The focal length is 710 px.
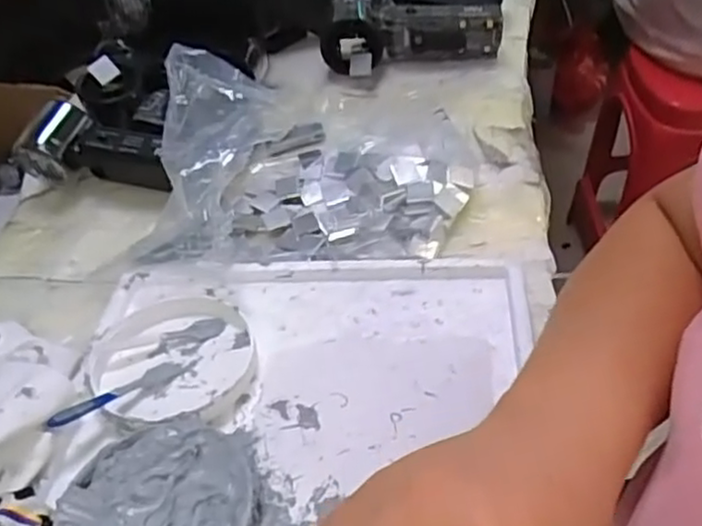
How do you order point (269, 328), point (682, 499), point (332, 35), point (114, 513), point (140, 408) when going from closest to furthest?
point (682, 499) < point (114, 513) < point (140, 408) < point (269, 328) < point (332, 35)

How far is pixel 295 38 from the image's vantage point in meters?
0.724

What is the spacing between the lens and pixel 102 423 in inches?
16.12

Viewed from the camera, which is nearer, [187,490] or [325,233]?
[187,490]

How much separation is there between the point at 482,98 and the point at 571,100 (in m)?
1.216

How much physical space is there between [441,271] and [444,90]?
228mm

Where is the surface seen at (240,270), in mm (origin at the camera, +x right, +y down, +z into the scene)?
(-76, 5, 486)

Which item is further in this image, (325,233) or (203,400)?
(325,233)

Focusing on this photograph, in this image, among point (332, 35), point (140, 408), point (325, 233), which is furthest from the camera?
point (332, 35)

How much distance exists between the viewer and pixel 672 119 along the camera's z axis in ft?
3.626

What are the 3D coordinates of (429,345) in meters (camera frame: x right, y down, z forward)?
(0.048, 0.050, 0.426)

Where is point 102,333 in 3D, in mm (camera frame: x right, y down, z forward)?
(-161, 46, 456)

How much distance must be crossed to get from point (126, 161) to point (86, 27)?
0.459m

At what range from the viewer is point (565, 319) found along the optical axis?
0.344 metres

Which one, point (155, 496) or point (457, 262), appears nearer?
point (155, 496)

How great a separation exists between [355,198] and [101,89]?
255 mm

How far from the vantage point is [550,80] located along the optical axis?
67.18 inches

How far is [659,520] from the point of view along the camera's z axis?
255 millimetres

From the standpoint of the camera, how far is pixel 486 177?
0.555 metres

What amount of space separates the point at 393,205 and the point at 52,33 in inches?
26.66

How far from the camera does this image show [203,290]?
1.602 ft

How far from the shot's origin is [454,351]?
422 mm

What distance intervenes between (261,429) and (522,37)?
48.9 cm
